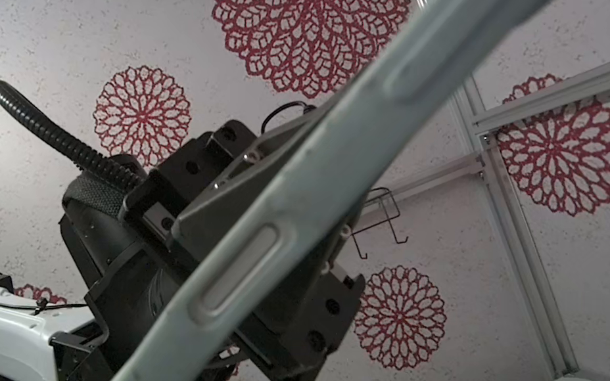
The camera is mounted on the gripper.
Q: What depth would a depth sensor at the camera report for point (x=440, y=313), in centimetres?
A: 86.0
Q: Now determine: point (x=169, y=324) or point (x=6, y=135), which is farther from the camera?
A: point (x=6, y=135)
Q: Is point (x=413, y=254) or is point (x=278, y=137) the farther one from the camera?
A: point (x=413, y=254)
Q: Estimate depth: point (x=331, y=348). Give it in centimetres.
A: 17.4
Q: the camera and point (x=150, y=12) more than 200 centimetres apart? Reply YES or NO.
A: NO.
